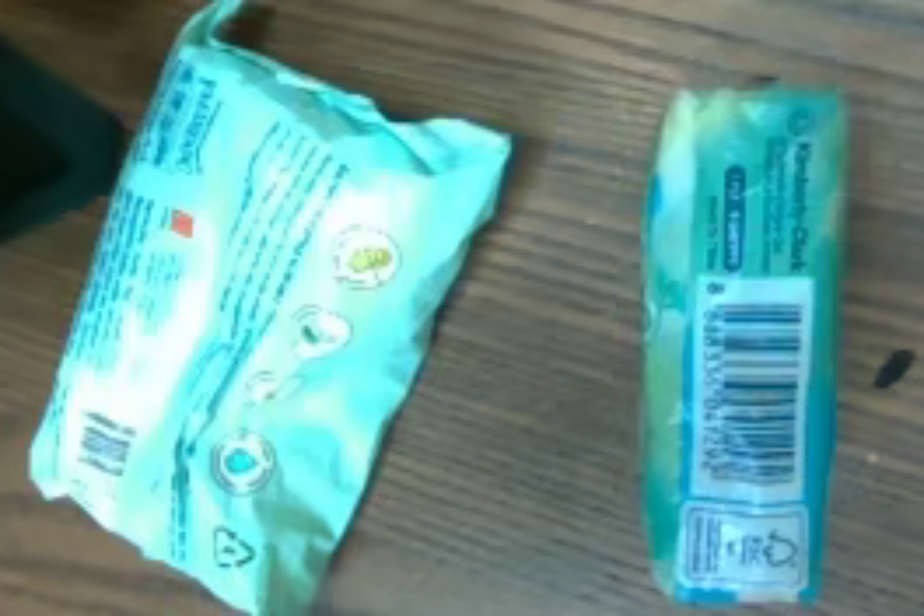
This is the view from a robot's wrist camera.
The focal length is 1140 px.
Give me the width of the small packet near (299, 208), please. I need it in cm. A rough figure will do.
7
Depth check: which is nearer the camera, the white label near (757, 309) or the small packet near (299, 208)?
white label
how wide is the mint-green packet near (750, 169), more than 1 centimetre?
Yes.
